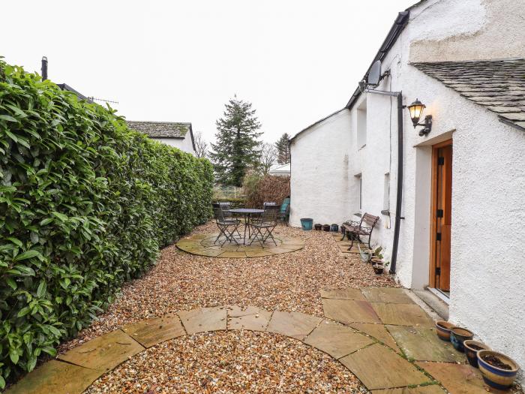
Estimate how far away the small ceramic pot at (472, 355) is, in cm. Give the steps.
Edges: (482, 342), (469, 363)
True size ≈ 23.0 cm
Apparent size = √((482 - 469)² + (363 - 342)²) = 25 px
Focal length ≈ 250 px
Distance = focal length × true size / apparent size = 250 × 23.0 / 25 = 230.0 cm
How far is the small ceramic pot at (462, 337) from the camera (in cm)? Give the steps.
Edges: (461, 327), (462, 352)
True size ≈ 24.8 cm
Apparent size = √((462 - 461)² + (352 - 327)²) = 25 px
Distance = focal length × true size / apparent size = 250 × 24.8 / 25 = 248.0 cm
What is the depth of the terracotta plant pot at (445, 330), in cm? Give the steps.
Edges: (444, 320), (444, 340)
True size ≈ 22.0 cm
Apparent size = 340 - 320 = 20 px
Distance = focal length × true size / apparent size = 250 × 22.0 / 20 = 275.0 cm
